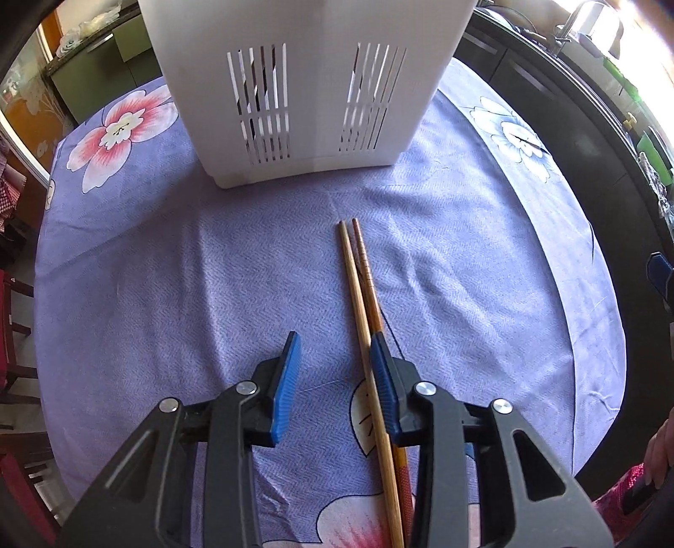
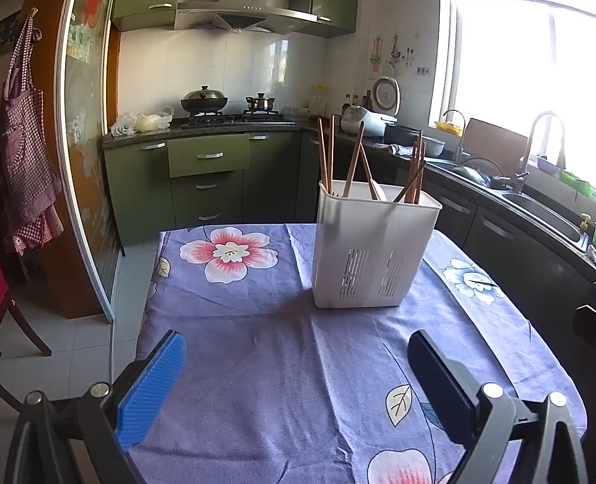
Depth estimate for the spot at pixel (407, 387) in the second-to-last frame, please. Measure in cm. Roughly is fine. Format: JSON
{"estimate_cm": 8}

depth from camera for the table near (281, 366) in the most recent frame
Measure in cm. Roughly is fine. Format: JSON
{"estimate_cm": 27}

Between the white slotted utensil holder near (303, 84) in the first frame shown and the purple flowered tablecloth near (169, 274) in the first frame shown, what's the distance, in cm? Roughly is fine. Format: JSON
{"estimate_cm": 13}

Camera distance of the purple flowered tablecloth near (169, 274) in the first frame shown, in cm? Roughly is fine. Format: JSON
{"estimate_cm": 13}

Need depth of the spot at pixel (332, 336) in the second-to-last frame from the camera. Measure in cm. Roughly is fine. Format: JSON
{"estimate_cm": 13}

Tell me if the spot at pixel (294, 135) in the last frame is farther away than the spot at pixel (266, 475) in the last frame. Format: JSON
{"estimate": true}

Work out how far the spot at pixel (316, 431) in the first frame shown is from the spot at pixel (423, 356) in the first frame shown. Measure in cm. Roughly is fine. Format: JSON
{"estimate_cm": 7}

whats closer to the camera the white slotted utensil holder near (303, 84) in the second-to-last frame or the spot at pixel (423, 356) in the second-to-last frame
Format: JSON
{"estimate": "white slotted utensil holder near (303, 84) in the second-to-last frame"}

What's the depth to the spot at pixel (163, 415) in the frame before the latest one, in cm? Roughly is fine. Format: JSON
{"estimate_cm": 6}

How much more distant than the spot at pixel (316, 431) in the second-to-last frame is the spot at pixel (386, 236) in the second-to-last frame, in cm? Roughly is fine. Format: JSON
{"estimate_cm": 4}

